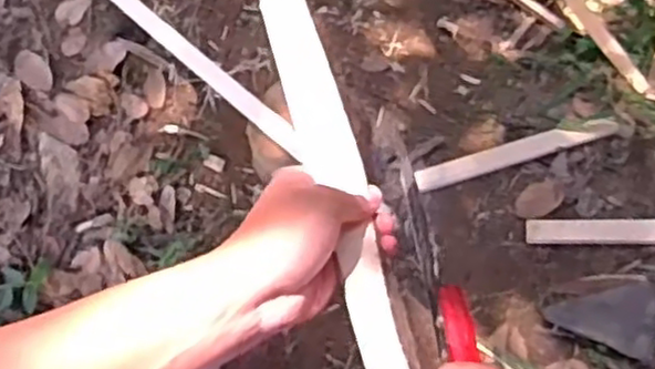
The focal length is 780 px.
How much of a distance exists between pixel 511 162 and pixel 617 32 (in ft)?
1.309

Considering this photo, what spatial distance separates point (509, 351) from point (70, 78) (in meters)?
0.994

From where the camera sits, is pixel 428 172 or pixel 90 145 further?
pixel 90 145

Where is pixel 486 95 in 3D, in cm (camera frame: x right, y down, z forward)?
(29.5, -16.4, 144.2)

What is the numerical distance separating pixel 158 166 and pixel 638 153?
88.5cm

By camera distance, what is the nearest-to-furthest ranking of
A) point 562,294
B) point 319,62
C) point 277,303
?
1. point 277,303
2. point 319,62
3. point 562,294

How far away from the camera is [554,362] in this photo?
1262 millimetres

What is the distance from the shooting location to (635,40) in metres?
1.520

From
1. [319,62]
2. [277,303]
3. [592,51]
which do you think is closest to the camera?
[277,303]

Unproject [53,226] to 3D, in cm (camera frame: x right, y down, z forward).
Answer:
(-53.6, 8.3, 154.0)

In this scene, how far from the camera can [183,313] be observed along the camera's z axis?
1.482 ft

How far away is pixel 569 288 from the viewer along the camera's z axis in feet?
4.257

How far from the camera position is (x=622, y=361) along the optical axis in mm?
1214

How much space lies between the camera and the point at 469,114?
142.4 centimetres

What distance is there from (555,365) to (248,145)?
2.143ft

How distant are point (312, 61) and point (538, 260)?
81.5 centimetres

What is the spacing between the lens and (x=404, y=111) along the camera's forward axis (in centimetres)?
142.4

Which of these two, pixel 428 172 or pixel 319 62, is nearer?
pixel 319 62

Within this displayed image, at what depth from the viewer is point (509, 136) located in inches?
54.74

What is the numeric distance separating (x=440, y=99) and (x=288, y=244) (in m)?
1.020

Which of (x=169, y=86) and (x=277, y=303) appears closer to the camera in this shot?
(x=277, y=303)

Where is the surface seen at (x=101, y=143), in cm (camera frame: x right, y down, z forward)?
(-44.4, -8.0, 154.5)

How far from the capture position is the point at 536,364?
1.276 meters
